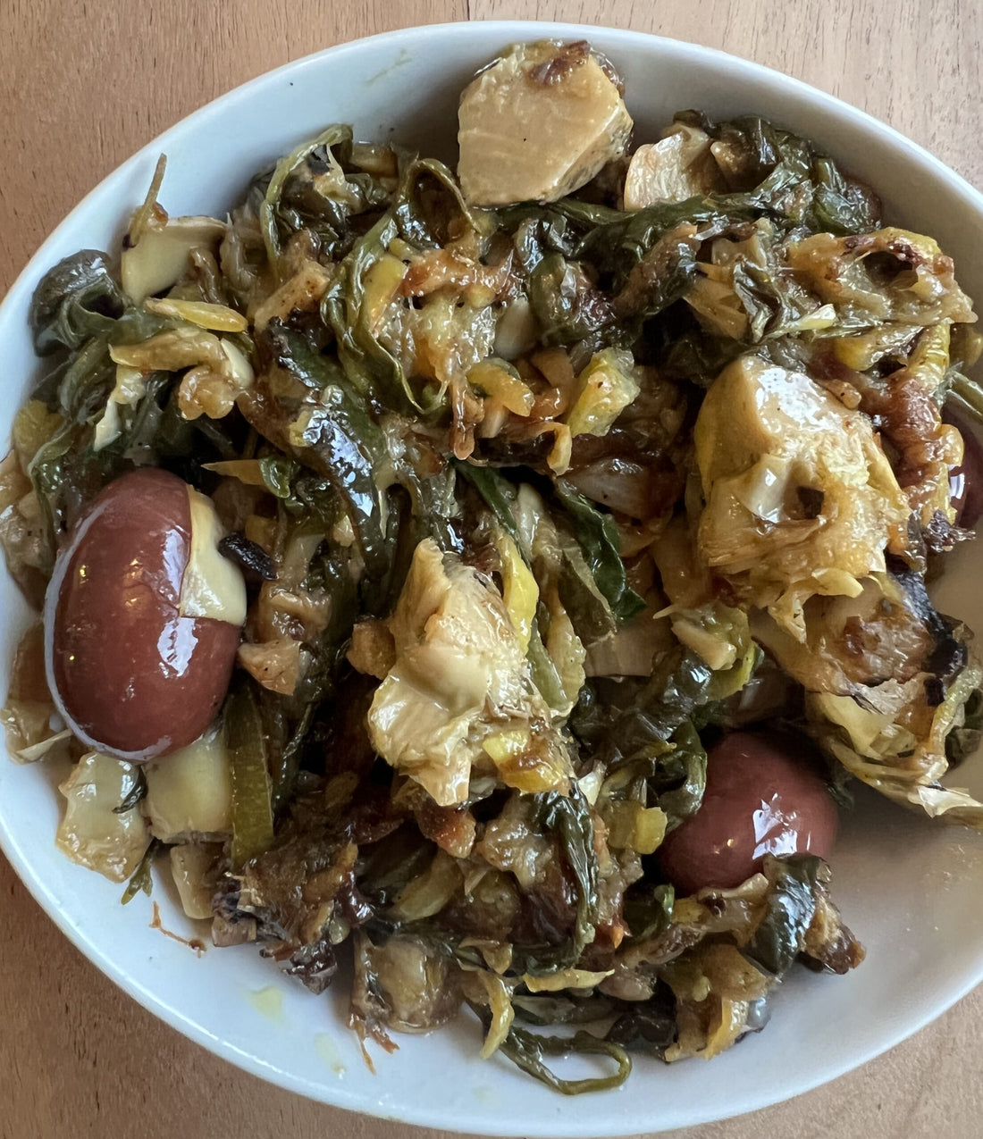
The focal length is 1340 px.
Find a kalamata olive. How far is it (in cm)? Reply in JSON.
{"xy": [142, 617], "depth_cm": 11.7}
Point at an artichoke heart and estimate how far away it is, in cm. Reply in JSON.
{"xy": [792, 489], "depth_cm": 12.2}
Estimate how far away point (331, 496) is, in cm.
12.5
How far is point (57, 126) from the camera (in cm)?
14.2
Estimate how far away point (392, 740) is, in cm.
11.9
